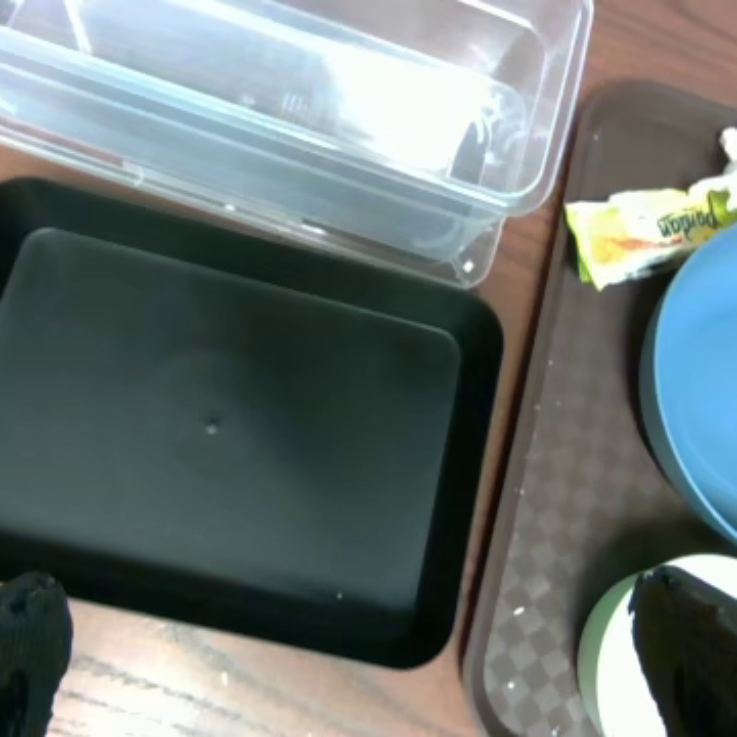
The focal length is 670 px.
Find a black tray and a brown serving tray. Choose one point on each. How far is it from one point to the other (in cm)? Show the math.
Black tray: pixel (185, 432), depth ≈ 34.3 cm
Brown serving tray: pixel (594, 518), depth ≈ 36.3 cm
Difference across the image ≈ 22.4 cm
Depth difference = 36.3 − 34.3 = 2.0 cm
Straight-line distance = √(difference across the image² + depth difference²) = √(22.4² + 2.0²) = 22.5 cm
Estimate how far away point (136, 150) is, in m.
0.358
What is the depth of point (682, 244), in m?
0.397
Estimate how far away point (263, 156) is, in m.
0.312
